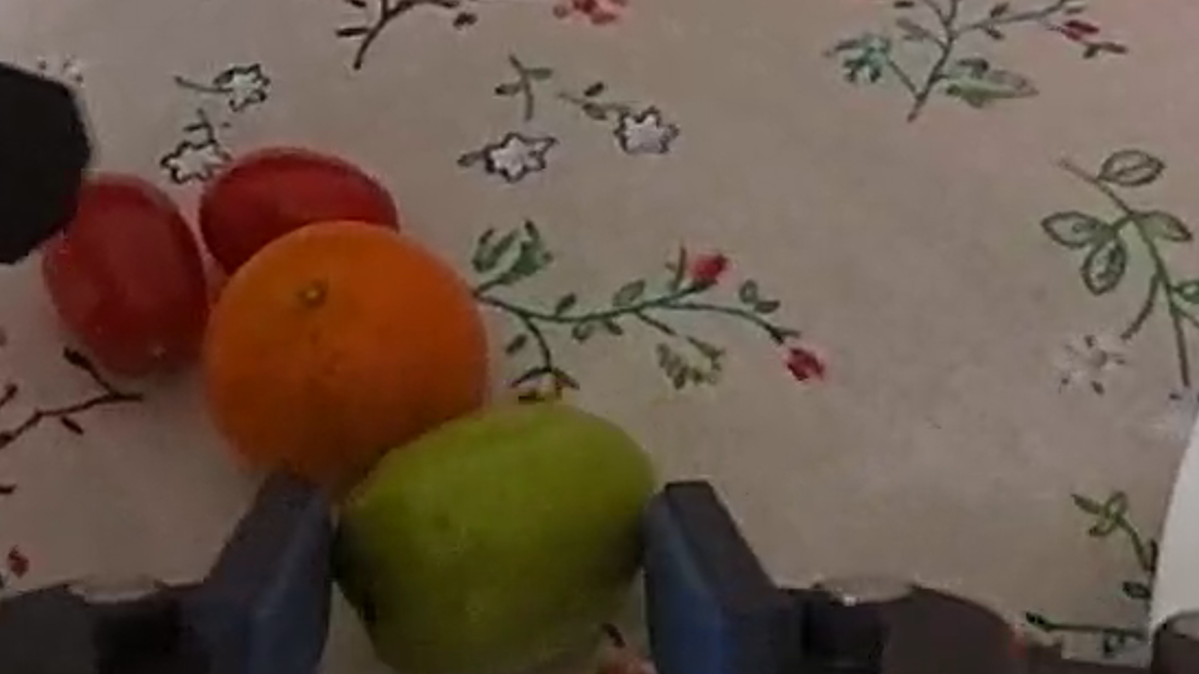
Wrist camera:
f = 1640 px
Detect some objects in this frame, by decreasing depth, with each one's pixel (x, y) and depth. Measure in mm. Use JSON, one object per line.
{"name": "red cherry tomato", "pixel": [259, 198], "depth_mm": 213}
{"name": "red cherry tomato", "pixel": [127, 281], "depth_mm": 204}
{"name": "small orange fruit", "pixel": [333, 349], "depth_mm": 181}

